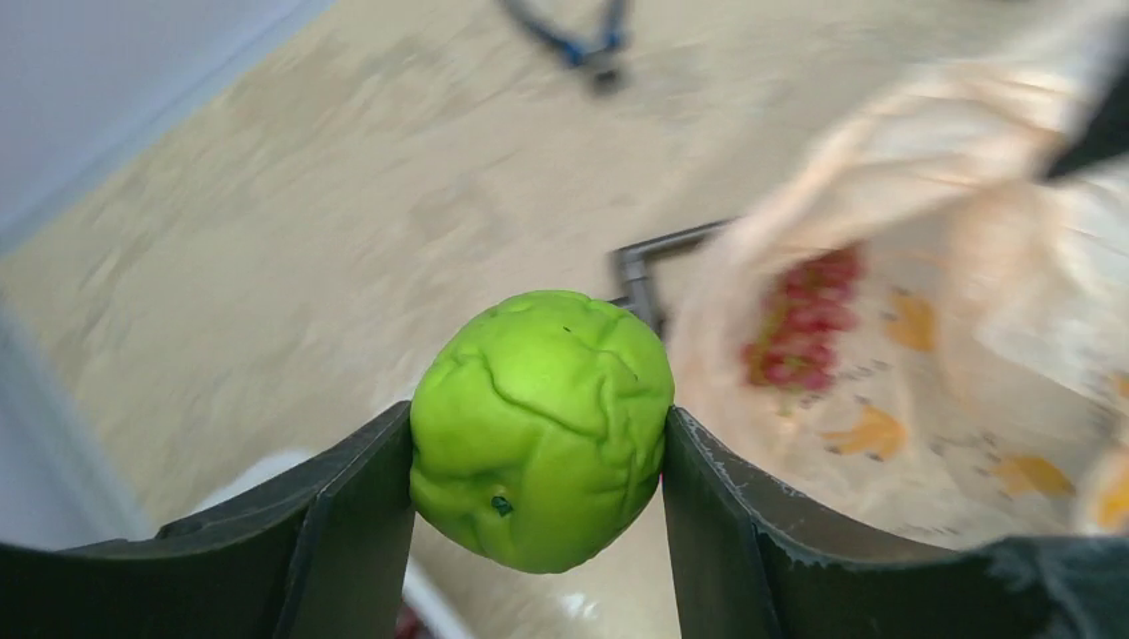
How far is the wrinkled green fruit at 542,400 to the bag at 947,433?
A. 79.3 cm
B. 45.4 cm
B
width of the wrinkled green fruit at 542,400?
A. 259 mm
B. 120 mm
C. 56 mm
C
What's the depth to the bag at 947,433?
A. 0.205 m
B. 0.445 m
B
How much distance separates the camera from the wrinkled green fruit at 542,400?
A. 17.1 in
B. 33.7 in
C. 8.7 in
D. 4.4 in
D
